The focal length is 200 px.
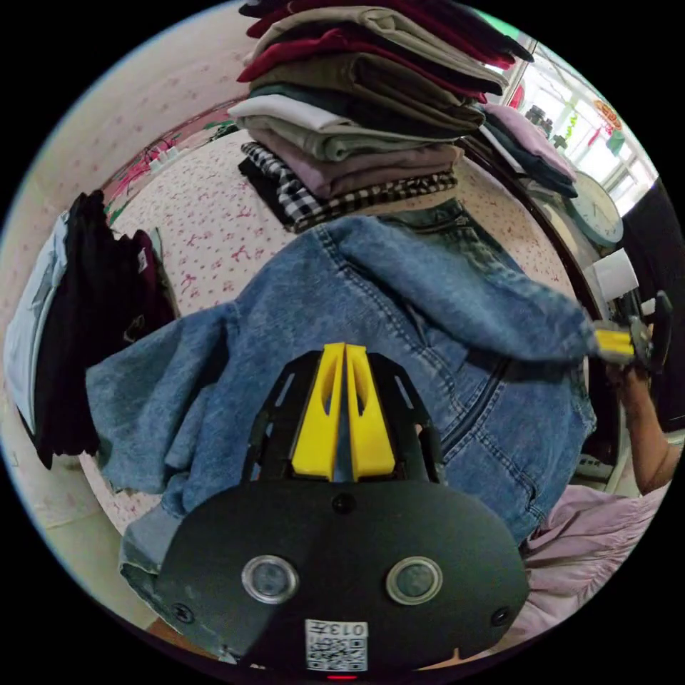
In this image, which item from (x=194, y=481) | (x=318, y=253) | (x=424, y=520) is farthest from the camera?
(x=318, y=253)

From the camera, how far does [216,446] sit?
14.2cm

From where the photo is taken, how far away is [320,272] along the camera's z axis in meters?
0.205

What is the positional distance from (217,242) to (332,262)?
0.647 ft

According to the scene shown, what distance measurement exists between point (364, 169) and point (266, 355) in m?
0.271

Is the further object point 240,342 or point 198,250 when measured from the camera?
point 198,250

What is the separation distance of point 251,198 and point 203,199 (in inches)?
4.76

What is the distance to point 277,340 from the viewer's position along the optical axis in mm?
183

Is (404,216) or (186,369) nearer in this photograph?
(186,369)

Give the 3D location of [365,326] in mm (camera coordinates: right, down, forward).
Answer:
(21, -22, 203)

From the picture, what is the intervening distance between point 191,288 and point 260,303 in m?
0.150

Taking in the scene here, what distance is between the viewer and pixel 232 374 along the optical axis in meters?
0.162

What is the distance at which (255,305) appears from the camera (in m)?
0.182

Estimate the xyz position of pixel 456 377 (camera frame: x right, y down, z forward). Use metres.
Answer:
(0.125, 0.033, 0.205)

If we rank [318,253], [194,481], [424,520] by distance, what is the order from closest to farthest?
[424,520]
[194,481]
[318,253]

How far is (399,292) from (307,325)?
0.342 ft

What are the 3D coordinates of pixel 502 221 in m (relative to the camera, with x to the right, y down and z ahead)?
(0.348, -0.278, 0.308)

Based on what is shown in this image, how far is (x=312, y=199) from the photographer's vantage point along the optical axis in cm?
22.6

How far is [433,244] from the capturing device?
9.21 inches

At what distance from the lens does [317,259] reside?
0.204 metres

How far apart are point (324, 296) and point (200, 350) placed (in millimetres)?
136

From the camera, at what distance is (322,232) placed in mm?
203
